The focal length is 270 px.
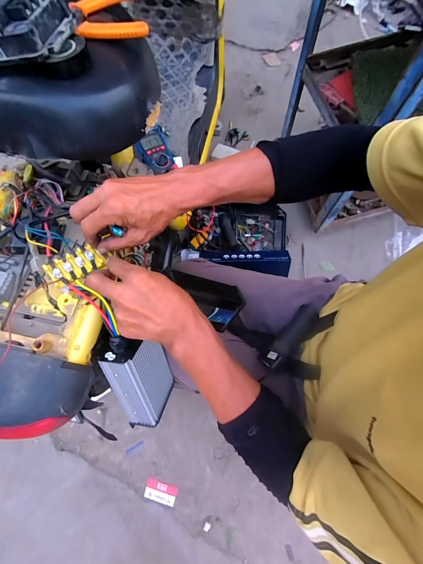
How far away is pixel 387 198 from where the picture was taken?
1.088ft

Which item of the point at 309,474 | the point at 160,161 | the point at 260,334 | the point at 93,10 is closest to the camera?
the point at 309,474

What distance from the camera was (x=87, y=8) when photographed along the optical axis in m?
0.336

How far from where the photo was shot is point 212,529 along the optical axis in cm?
74.0

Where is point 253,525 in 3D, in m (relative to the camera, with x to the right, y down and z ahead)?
(0.112, 0.676, 0.758)

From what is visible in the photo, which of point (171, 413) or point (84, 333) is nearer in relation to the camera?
point (84, 333)

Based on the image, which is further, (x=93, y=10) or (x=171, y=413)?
(x=171, y=413)

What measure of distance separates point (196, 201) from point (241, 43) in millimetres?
1480

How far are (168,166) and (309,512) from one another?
654 mm

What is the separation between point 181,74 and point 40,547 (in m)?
1.386

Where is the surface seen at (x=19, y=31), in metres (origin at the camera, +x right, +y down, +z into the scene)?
(-0.193, -0.250, 0.259)

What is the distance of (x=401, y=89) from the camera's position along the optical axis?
0.495 m

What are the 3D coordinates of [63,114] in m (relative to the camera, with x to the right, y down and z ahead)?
(-0.170, -0.190, 0.297)

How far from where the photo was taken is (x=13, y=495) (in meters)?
0.748

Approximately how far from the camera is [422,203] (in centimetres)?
31.0

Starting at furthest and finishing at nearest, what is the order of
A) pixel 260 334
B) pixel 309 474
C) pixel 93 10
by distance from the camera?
pixel 260 334, pixel 93 10, pixel 309 474

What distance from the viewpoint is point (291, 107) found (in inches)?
34.69

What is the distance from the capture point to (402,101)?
0.497m

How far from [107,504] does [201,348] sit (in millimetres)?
755

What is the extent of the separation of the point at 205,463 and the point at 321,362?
0.579m

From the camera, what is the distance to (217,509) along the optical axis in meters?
0.762

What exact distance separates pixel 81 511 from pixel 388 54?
150.3cm

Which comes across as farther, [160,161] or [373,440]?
[160,161]
